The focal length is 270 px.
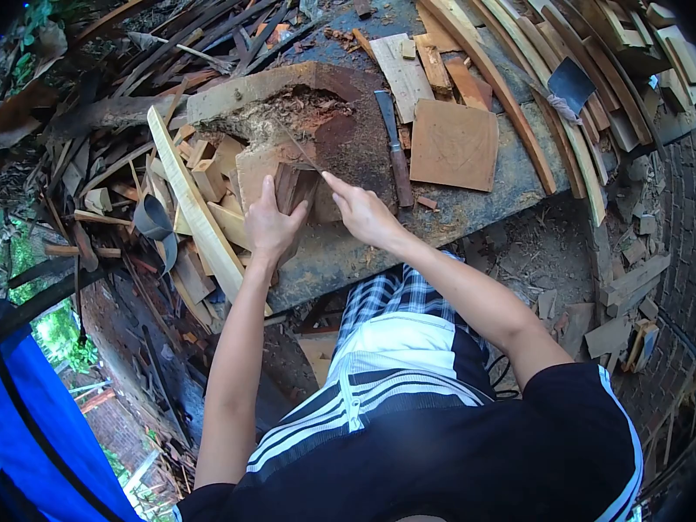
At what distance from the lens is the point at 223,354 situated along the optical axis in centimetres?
29.7

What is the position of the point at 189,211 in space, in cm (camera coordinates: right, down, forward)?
(-42.9, -13.6, 62.3)

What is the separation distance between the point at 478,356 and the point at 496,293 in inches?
5.16

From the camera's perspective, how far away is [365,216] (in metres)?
0.345

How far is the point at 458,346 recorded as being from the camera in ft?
1.137

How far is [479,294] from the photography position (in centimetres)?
28.9

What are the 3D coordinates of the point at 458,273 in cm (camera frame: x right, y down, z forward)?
(13.4, 1.5, 30.6)

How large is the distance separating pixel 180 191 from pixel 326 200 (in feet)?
1.412

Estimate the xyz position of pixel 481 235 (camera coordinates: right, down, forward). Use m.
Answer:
(0.610, -0.117, 1.106)

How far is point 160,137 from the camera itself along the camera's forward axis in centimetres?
53.5

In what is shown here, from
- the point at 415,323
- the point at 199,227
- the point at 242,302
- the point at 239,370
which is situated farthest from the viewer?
the point at 199,227

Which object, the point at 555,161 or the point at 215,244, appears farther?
the point at 215,244

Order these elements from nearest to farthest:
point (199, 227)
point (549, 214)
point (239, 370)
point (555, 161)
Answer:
point (239, 370) → point (555, 161) → point (199, 227) → point (549, 214)

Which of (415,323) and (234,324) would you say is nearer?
(234,324)

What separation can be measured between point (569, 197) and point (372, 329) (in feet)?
3.993

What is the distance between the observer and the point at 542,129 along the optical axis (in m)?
0.447

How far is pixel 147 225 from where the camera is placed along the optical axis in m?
0.645

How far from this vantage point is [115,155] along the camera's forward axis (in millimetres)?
1005

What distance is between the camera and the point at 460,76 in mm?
429

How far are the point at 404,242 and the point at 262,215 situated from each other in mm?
204

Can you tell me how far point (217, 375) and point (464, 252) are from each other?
3.708 feet

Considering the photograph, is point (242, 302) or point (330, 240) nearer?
point (242, 302)

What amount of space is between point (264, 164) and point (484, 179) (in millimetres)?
462
